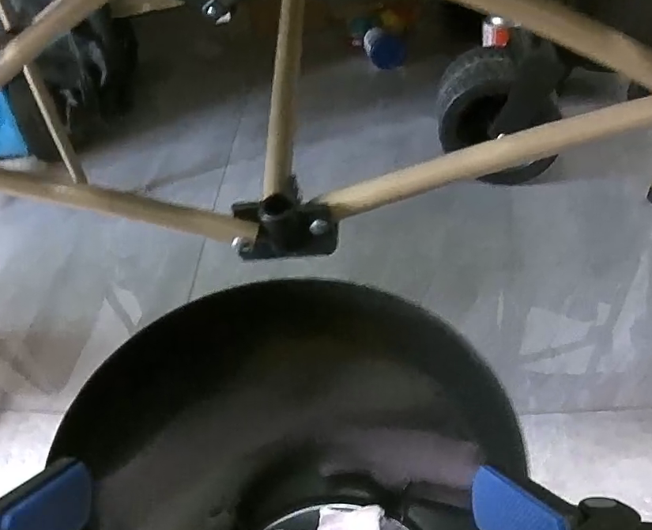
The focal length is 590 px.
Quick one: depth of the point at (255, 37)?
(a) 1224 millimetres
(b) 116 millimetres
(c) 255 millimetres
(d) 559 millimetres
(a)
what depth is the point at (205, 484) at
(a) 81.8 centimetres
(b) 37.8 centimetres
(b)
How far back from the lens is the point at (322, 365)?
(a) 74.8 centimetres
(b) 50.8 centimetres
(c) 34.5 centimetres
(c)
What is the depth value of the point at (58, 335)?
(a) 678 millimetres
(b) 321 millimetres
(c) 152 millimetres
(a)
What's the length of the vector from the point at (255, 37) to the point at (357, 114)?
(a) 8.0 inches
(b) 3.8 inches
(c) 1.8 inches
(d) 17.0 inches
(d)
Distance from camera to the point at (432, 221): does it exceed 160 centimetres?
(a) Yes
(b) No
(b)
